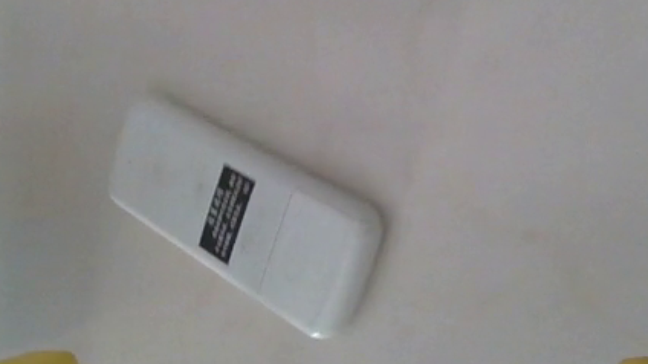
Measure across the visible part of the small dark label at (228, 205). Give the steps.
Real size ≈ 3.6 cm
Edge pixels: (212, 254), (239, 173)
Size in the image = √((239 − 212)² + (254 − 173)²) = 85 px
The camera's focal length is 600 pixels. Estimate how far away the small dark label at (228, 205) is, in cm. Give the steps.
Distance = focal length × real size ÷ size in the image = 600 × 3.6 ÷ 85 = 25.4 cm
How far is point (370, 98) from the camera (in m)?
0.226
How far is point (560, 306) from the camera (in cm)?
19.5
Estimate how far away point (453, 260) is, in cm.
21.2
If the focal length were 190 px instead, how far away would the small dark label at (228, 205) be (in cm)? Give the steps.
Distance = focal length × real size ÷ size in the image = 190 × 3.6 ÷ 85 = 8.0 cm
